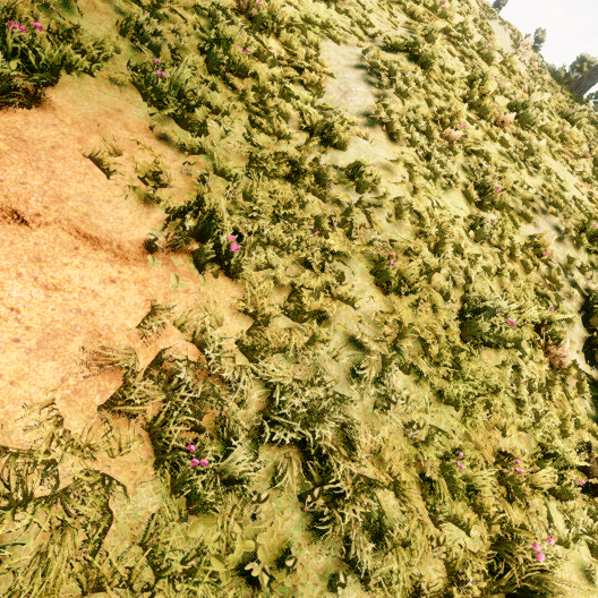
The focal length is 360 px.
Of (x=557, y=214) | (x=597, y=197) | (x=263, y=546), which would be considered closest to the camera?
(x=263, y=546)

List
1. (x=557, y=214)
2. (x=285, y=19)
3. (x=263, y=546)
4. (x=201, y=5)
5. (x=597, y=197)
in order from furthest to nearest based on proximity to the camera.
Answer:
1. (x=597, y=197)
2. (x=557, y=214)
3. (x=285, y=19)
4. (x=201, y=5)
5. (x=263, y=546)

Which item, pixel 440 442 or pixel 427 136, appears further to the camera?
pixel 427 136

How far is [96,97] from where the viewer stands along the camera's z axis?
3.13 metres

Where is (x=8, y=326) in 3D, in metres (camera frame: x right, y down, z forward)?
(-1.55, 0.15, 1.94)

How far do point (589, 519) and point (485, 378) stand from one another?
1.74 metres

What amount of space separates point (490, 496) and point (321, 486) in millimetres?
1342

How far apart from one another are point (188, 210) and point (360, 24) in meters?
5.71

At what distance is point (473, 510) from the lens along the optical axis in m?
2.63

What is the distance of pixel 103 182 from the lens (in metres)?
2.75

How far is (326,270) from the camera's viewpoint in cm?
317

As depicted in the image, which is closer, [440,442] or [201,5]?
[440,442]

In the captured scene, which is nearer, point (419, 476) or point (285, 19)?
point (419, 476)

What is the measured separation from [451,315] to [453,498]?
1.65 metres

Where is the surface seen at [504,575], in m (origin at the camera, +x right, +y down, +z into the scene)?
(1.36, 1.83, 2.37)

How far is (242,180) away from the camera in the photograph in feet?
11.5

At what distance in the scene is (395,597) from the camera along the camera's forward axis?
2051 millimetres

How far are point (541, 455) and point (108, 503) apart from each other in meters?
3.51

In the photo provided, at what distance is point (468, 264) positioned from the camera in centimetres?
413

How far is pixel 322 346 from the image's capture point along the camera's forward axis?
108 inches

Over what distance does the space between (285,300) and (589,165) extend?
10.1 meters

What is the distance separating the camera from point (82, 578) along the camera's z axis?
5.24 feet

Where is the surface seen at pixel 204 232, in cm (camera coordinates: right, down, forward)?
(-74, -52, 285)
